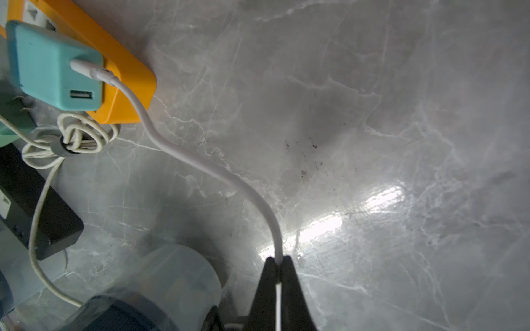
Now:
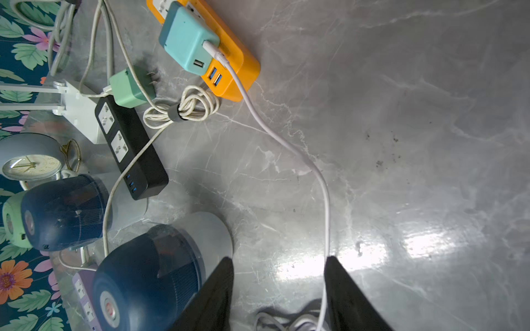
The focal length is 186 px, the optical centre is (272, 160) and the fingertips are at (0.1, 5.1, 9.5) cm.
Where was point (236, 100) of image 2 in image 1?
[134, 122]
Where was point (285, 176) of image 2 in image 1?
[213, 200]
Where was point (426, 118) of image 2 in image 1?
[340, 119]
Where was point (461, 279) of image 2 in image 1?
[393, 271]
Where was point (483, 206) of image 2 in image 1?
[402, 201]
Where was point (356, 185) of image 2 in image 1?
[286, 199]
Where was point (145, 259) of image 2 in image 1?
out of view
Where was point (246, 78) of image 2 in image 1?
[142, 92]
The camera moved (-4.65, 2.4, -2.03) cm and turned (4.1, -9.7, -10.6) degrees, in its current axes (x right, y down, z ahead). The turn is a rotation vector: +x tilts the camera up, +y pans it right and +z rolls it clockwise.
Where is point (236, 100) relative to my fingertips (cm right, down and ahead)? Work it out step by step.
Same point in image 1: (134, 122)
Lens distortion: small
With the camera's turn undone = (134, 122) rotated by (-4.1, 9.7, 10.6) degrees = (186, 119)
Parallax in x = 186 - 236 = -50 px
Pixels from centre = 186 - 272 = -86 px
Depth = (focal length * move right - pixels from centre * move ahead) / parallax = (186 * (-4.65) - (-86) * (-2.03)) / (-50) = (-864.9 - 174.58) / (-50) = -1039.48 / (-50) = 20.8 cm
Right of the camera: about -4.1 cm
Down from the camera: about -6.3 cm
From the fingertips = (right, down, depth) - fingertips = (-4.1, -6.3, 20.8) - (0.1, 5.1, 9.5) = (-4.2, -11.4, 11.3) cm
Between the fingers? no
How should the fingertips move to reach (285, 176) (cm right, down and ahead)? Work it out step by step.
Same point in image 1: (213, 200)
Lens distortion: small
With the camera's turn undone = (213, 200) rotated by (-4.1, 9.7, 10.6) degrees = (238, 204)
Parallax in x = 238 - 285 = -47 px
Pixels from centre = 238 - 272 = -34 px
Depth = (focal length * move right - pixels from centre * move ahead) / parallax = (186 * (-4.65) - (-34) * (-2.03)) / (-47) = (-864.9 - 69.02) / (-47) = -933.92 / (-47) = 19.9 cm
Right of the camera: about 1.4 cm
Down from the camera: about 1.5 cm
From the fingertips = (right, down, depth) - fingertips = (1.4, 1.5, 19.9) - (0.1, 5.1, 9.5) = (1.3, -3.6, 10.4) cm
Between the fingers? no
